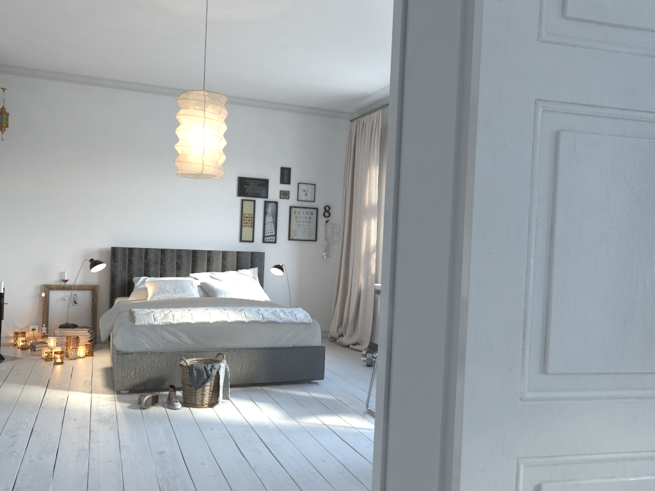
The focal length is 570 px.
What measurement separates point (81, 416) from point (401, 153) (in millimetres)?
3136

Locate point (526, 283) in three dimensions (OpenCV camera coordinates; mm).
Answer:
(398, 55, 1134)

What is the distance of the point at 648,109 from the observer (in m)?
1.18

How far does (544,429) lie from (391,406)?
0.38 meters

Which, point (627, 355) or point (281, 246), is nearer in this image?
point (627, 355)

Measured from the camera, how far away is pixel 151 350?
13.9 ft

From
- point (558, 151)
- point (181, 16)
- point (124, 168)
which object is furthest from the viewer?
point (124, 168)

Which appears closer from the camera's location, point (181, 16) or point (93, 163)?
point (181, 16)

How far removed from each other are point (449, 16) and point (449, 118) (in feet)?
0.72

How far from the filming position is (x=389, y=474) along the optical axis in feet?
4.51

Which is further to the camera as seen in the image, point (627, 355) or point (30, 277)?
point (30, 277)

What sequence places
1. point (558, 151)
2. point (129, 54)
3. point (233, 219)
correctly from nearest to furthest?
1. point (558, 151)
2. point (129, 54)
3. point (233, 219)

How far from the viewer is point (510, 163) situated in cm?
112

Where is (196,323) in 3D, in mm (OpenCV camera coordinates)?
(-1016, 520, 4385)

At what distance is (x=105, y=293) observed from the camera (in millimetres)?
6145

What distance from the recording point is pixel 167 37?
4.66 m

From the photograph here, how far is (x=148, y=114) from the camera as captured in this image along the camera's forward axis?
6.24 meters

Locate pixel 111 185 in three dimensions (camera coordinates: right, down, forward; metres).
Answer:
(-2.33, -0.76, 6.13)

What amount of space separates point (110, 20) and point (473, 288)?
4.22 meters

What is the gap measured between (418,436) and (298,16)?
141 inches

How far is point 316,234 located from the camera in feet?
23.0

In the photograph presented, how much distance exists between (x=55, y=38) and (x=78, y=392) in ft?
9.71

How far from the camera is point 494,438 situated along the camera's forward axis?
3.69 ft
